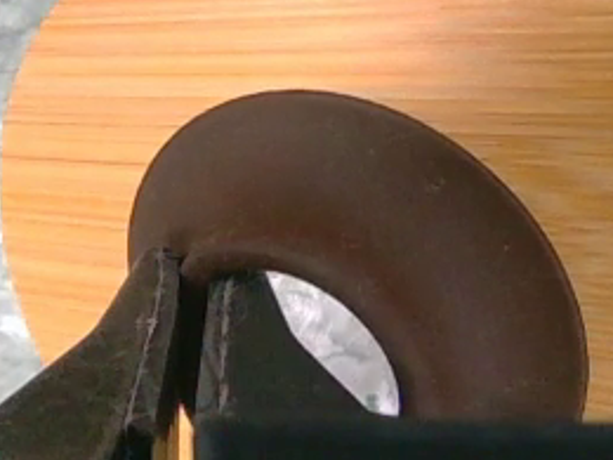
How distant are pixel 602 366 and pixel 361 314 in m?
0.03

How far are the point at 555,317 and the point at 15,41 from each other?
0.610ft

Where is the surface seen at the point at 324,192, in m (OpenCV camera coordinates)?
(0.002, -0.005, 0.129)

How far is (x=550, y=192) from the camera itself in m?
0.12

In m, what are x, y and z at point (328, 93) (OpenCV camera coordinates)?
(0.003, -0.017, 0.129)

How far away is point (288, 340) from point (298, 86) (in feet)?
0.13

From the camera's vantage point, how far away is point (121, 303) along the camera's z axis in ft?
0.39

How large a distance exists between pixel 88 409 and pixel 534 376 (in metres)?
0.06

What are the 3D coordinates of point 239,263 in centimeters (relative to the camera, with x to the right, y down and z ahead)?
(-0.9, 0.4, 13.2)

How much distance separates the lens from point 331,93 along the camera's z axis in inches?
5.10

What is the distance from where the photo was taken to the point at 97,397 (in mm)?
90

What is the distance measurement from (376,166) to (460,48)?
1.8 cm

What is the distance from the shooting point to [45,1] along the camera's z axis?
26.1 cm

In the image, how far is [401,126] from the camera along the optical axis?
0.415 ft

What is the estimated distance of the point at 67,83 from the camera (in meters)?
0.15

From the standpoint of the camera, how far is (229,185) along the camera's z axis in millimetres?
135

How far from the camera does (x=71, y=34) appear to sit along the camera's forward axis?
142 mm
